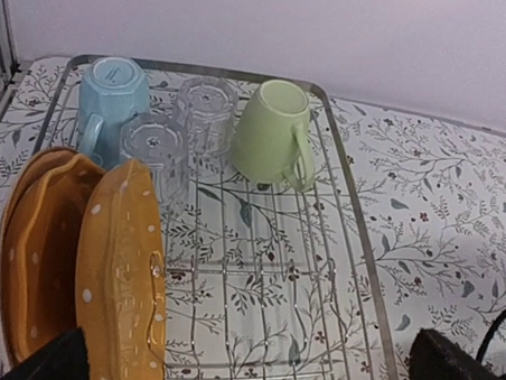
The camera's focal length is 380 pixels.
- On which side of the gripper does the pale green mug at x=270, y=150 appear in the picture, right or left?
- Right
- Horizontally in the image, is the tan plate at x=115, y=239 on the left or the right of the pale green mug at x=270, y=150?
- Left
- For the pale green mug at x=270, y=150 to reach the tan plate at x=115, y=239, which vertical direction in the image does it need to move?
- Down
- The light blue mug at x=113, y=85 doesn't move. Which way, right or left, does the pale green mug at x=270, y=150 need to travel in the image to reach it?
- Left
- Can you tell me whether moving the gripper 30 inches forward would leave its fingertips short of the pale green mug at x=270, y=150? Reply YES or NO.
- NO
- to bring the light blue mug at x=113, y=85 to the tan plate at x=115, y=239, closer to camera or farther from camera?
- Closer
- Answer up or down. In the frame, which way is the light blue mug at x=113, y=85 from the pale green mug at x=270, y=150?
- Up
